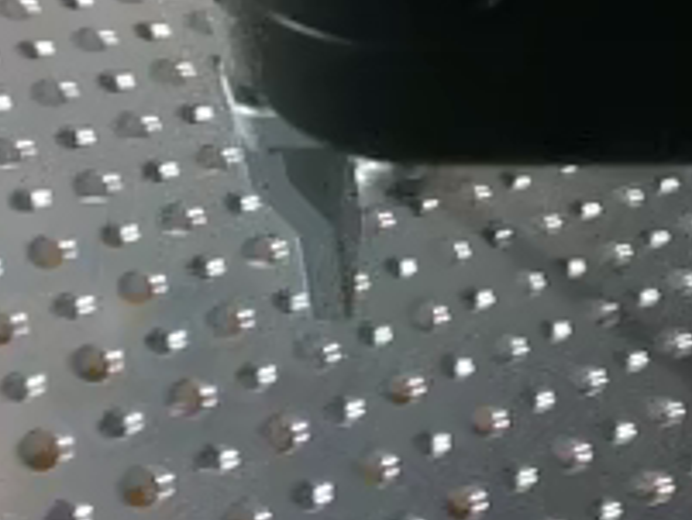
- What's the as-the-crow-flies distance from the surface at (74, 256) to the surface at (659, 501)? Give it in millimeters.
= 137
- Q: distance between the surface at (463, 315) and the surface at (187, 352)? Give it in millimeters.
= 63
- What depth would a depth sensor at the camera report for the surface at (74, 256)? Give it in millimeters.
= 230
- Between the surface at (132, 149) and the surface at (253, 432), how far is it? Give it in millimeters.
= 75
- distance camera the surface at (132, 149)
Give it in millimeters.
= 249
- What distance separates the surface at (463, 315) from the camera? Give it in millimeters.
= 242
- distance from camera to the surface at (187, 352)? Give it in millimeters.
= 223
